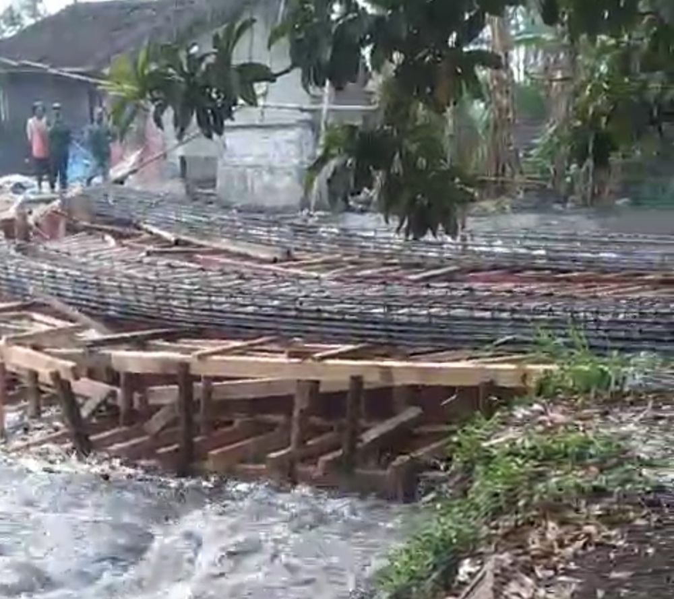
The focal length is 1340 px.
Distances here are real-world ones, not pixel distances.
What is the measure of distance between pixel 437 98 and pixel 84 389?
7034 millimetres

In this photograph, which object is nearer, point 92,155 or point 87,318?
point 87,318

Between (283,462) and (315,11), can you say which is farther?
(283,462)

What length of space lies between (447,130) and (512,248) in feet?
23.0

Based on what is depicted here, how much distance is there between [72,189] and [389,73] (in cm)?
1506

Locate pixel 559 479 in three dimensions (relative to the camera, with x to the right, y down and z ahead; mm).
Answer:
(739, 599, 4465)

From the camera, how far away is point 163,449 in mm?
9305

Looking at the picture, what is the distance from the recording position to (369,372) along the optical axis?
8.29m

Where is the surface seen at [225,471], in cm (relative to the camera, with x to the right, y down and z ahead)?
(-75, 115, 897)

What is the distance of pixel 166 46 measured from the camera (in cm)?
322

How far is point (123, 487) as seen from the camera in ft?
30.0

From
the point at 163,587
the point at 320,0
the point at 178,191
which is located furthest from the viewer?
the point at 178,191

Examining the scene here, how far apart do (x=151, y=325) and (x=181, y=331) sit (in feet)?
1.14

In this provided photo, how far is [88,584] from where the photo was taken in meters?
7.69

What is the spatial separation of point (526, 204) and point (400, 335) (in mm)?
10023

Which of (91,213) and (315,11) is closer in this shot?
(315,11)

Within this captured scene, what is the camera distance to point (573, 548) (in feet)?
13.0

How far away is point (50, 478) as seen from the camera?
368 inches

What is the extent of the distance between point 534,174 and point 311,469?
36.4 feet

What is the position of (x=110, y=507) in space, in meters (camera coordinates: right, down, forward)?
(-1.50, 1.38, 8.90)

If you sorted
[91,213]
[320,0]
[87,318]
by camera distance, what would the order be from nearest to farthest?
[320,0] < [87,318] < [91,213]

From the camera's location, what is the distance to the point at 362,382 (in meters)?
8.34

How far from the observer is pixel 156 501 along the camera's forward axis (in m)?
8.95
